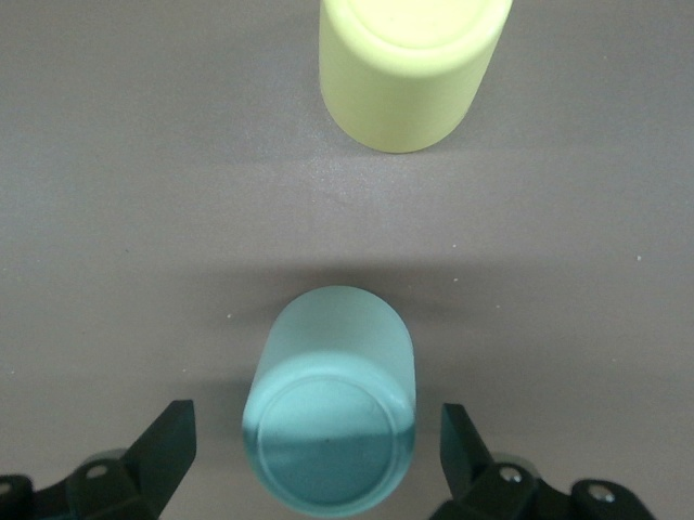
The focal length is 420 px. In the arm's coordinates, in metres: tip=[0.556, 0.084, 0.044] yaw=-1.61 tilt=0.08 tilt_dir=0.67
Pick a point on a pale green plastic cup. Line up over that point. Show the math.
Pale green plastic cup: at (329, 414)
Going straight down, the gripper lands at: (322, 414)
Offset right in the picture ≈ 0.006 m
Offset up in the picture ≈ 0.014 m
Picture right, in the arm's axes = (cos(yaw), sin(yaw)) = (cos(-1.61), sin(-1.61)) = (-0.039, -0.999)
Picture up, in the arm's axes = (-sin(yaw), cos(yaw)) = (0.999, -0.039)
Move = offset right × picture right + offset up × picture up = 0.006 × (-0.039, -0.999) + 0.014 × (0.999, -0.039) = (0.014, -0.007) m
New position = tip + move = (0.556, 0.084) + (0.014, -0.007) = (0.570, 0.077) m
Length of the move = √(0.014² + (-0.007)²) = 0.016 m
Lined up already (within 0.02 m)? 0.016 < 0.02, so yes
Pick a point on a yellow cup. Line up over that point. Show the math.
Yellow cup: at (403, 62)
Going straight down, the gripper lands at: (322, 414)
Offset right in the picture ≈ 0.030 m
Offset up in the picture ≈ 0.120 m
Picture right, in the arm's axes = (cos(yaw), sin(yaw)) = (cos(-1.61), sin(-1.61)) = (-0.039, -0.999)
Picture up, in the arm's axes = (-sin(yaw), cos(yaw)) = (0.999, -0.039)
Move = offset right × picture right + offset up × picture up = 0.030 × (-0.039, -0.999) + 0.120 × (0.999, -0.039) = (0.119, -0.035) m
New position = tip + move = (0.556, 0.084) + (0.119, -0.035) = (0.675, 0.049) m
Length of the move = √(0.119² + (-0.035)²) = 0.124 m
Lined up already (within 0.02 m)? 0.124 ≥ 0.02, so no
